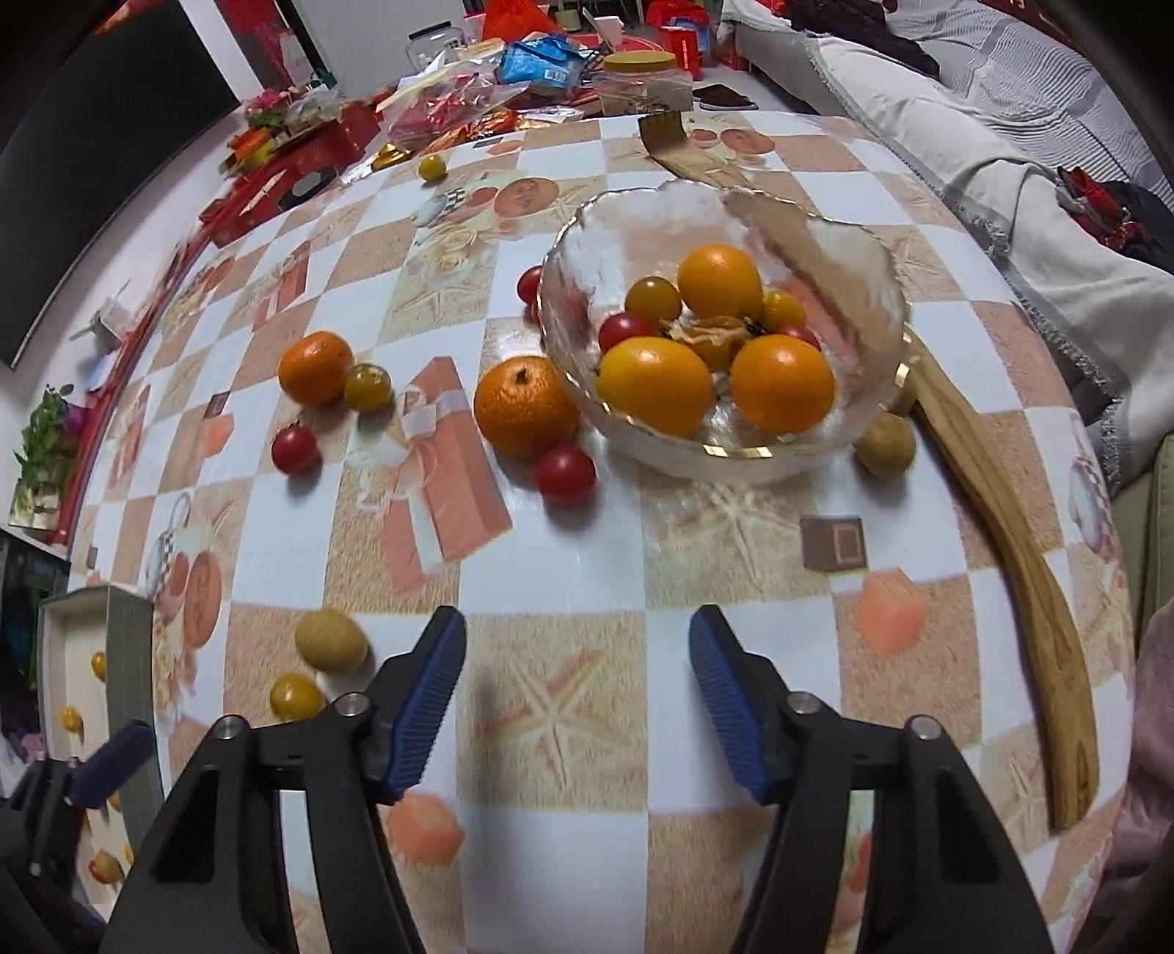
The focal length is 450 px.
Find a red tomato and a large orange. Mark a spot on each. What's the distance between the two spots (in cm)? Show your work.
Red tomato: at (564, 472), depth ≈ 14.4 cm
Large orange: at (780, 379), depth ≈ 12.5 cm
Offset across the image ≈ 7.2 cm
Depth offset = 14.4 - 12.5 = 1.9 cm
Distance = sqrt(offset across the image^2 + depth offset^2) = sqrt(7.2^2 + 1.9^2) = 7.4 cm
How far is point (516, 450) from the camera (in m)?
0.154
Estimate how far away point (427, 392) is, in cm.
18.7
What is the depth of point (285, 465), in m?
0.173
